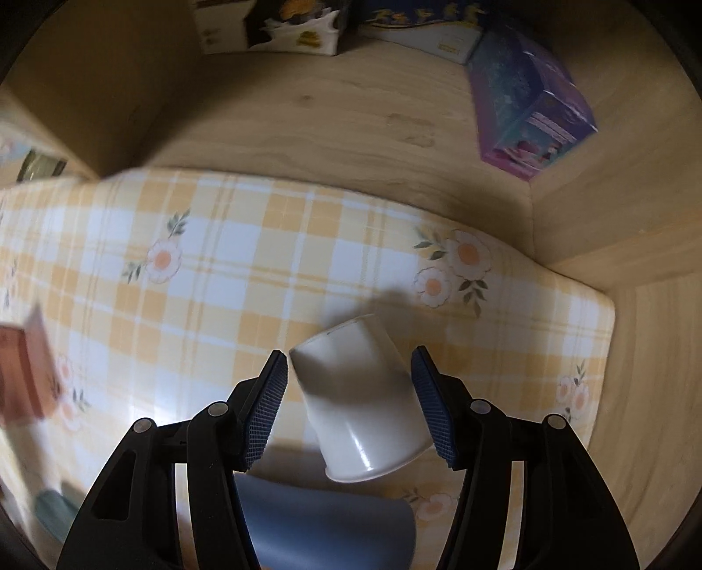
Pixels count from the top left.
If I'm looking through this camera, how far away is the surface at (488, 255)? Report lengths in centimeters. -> roughly 18.1 centimeters
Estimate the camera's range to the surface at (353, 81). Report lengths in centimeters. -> roughly 21.9 centimeters
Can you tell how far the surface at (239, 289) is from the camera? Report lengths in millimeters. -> roughly 158 millimeters
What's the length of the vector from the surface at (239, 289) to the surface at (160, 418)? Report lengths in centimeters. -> roughly 10.9 centimeters
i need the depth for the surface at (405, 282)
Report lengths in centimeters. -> roughly 17.1 centimeters
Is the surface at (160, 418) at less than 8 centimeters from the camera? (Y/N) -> N
